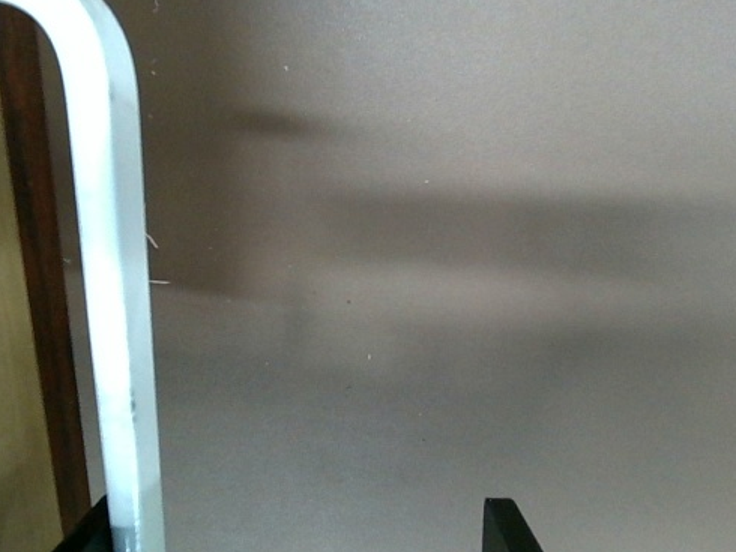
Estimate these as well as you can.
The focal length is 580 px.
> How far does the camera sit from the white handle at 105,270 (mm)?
108 mm
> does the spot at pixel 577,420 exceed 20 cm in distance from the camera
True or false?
True
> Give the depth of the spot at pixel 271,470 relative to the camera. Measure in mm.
297 mm
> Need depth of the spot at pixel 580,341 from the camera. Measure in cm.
25.8 cm
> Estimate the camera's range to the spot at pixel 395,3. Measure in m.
0.222 m
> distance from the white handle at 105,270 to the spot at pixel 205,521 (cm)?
24.9 cm
